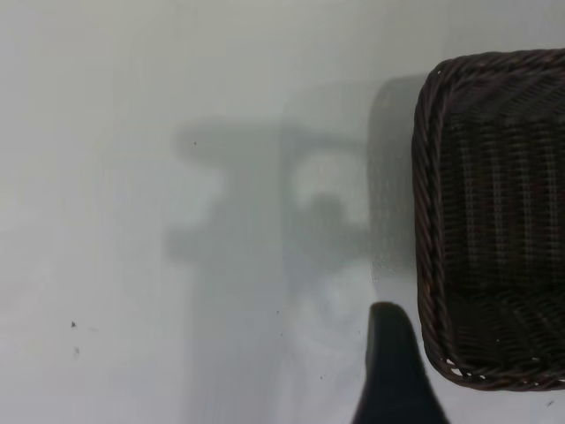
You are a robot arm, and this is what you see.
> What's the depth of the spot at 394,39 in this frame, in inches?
16.4 in.
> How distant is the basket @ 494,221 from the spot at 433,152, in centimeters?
12.2 cm.
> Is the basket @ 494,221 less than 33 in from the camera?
Yep.
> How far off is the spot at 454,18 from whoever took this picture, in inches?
16.4 in.
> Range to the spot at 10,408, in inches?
16.3 in.
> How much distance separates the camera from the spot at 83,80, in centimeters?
40.7 cm.
